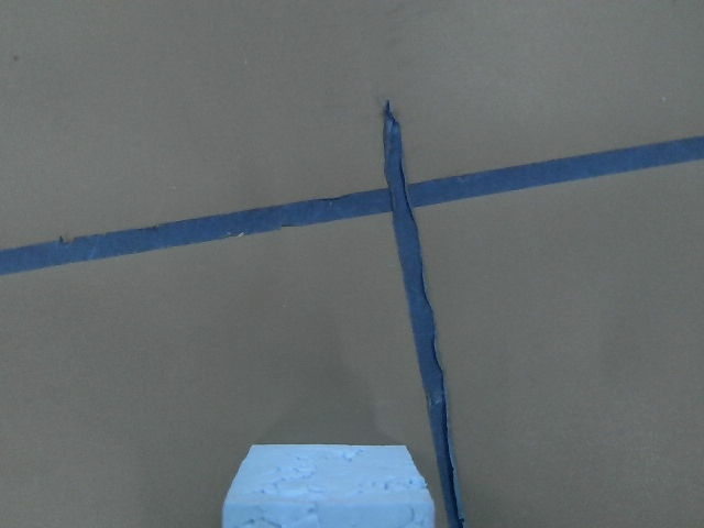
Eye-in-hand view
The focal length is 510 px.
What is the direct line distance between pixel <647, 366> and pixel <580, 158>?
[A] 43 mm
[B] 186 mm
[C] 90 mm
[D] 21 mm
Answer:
C
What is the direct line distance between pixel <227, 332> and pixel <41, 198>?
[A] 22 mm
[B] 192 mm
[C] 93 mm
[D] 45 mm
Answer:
C
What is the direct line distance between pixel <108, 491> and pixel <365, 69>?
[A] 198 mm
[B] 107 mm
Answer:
A
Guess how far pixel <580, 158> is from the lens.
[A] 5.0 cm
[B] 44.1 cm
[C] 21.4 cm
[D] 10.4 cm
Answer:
C
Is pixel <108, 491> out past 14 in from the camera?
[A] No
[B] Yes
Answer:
A
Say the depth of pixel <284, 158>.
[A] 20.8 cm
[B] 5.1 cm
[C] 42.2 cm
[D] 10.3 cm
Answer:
A
